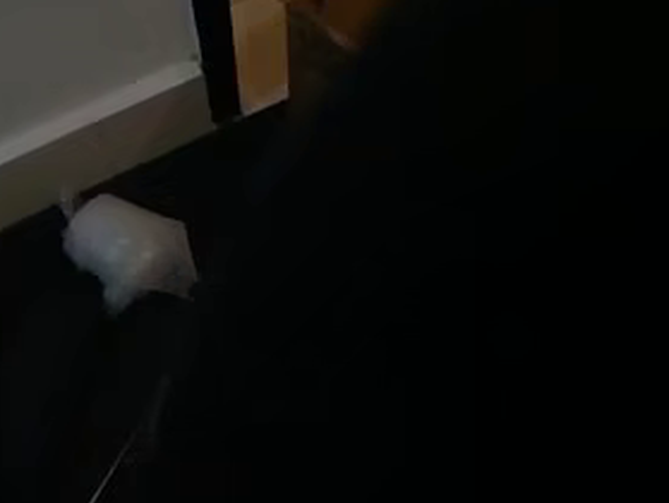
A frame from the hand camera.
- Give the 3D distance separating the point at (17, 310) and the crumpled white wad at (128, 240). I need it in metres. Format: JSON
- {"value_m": 0.119}
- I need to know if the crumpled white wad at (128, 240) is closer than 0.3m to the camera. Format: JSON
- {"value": false}
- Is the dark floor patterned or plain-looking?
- Plain-looking, nearly black
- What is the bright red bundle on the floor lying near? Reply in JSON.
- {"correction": "the bundle is white, not bright red", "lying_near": "the pale baseboard along the wall"}
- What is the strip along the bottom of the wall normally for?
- Covering and protecting the wall's bottom edge
